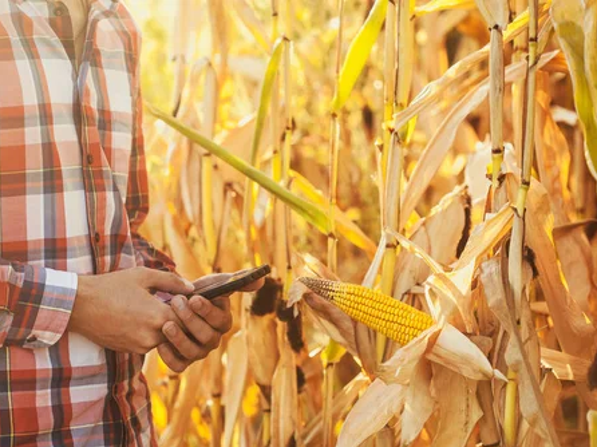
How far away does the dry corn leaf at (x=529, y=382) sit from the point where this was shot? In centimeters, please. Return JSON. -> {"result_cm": 173.6}
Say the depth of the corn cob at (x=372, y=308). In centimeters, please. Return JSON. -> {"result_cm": 179.8}
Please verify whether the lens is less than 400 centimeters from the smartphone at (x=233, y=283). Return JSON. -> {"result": true}
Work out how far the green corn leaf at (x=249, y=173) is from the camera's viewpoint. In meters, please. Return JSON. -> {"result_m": 2.052}
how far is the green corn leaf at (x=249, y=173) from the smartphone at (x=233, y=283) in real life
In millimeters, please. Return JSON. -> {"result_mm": 315}
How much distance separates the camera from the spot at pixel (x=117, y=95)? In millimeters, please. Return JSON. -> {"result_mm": 1928}
